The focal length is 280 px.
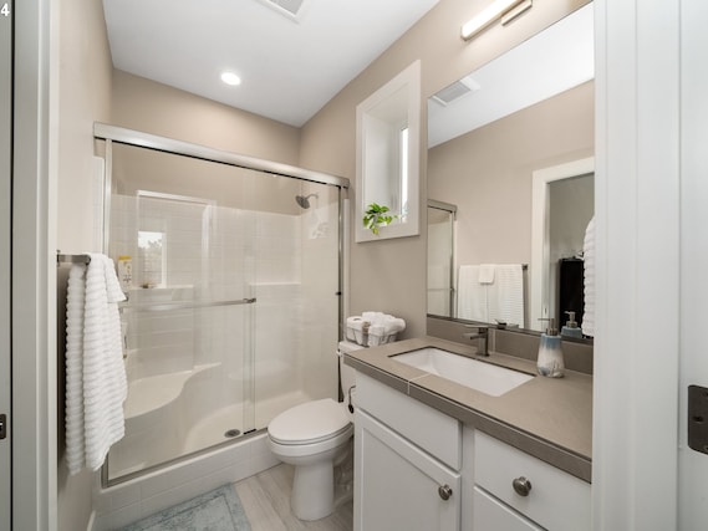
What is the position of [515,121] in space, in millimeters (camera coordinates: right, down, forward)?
(652, -584, 1149)

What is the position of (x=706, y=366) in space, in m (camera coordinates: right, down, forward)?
(0.44, 0.12, 0.36)

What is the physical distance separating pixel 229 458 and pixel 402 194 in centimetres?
186

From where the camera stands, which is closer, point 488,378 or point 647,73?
point 647,73

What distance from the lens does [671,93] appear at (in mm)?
379

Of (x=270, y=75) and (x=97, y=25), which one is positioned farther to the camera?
(x=270, y=75)

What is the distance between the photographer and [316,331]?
216 cm

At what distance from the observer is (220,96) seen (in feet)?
7.17

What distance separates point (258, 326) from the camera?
2011mm

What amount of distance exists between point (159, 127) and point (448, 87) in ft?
6.59

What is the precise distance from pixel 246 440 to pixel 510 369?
1.59 m

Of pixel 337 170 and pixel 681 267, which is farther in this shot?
pixel 337 170

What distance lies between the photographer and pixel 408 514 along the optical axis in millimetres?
883

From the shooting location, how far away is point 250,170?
189cm

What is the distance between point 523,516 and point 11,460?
116 centimetres

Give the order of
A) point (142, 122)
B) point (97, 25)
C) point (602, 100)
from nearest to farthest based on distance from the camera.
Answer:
1. point (602, 100)
2. point (97, 25)
3. point (142, 122)

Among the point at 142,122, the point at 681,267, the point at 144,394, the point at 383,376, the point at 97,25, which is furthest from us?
the point at 142,122

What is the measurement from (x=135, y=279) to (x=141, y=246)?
0.19 metres

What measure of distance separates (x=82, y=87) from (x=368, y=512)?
1.94 metres

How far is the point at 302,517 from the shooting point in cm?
139

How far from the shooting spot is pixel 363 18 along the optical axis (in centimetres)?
151

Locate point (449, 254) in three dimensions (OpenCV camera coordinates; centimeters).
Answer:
(47, -6, 139)

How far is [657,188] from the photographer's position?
384 millimetres
